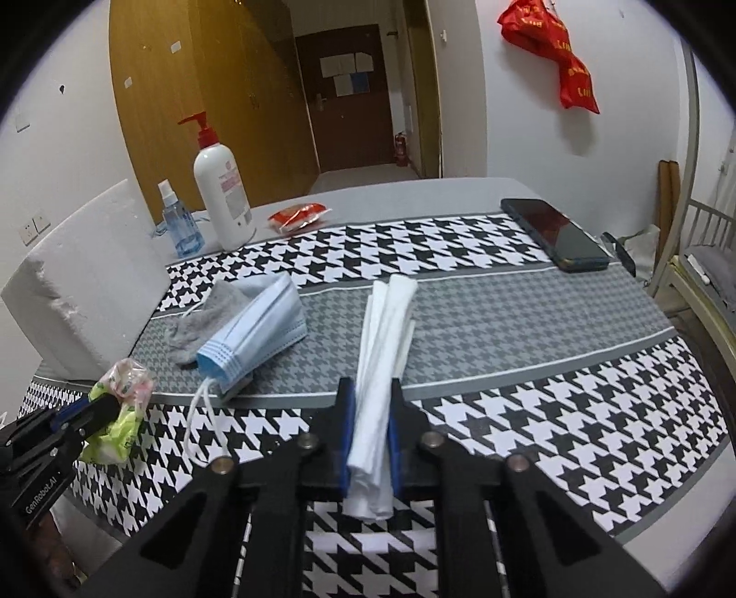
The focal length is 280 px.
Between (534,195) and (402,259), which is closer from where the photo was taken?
(402,259)

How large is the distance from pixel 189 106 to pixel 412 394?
5.120 feet

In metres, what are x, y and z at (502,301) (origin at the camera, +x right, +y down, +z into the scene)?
(0.108, -0.009, 0.209)

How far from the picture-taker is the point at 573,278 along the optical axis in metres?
0.22

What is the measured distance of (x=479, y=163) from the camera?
1.14m

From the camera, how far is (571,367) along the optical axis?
15.4 cm

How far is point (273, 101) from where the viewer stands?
1.78m

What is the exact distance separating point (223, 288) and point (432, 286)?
0.18 metres

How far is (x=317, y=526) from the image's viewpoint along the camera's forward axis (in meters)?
0.11

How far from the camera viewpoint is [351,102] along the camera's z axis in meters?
2.82

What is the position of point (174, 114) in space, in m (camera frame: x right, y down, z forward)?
(-0.972, -0.994, 0.888)

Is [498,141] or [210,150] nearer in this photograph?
[210,150]

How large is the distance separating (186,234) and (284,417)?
35.6 centimetres

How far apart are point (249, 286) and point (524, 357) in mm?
215

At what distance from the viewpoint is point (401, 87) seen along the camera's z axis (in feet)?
8.50

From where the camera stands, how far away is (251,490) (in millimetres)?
63

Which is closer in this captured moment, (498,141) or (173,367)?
(173,367)
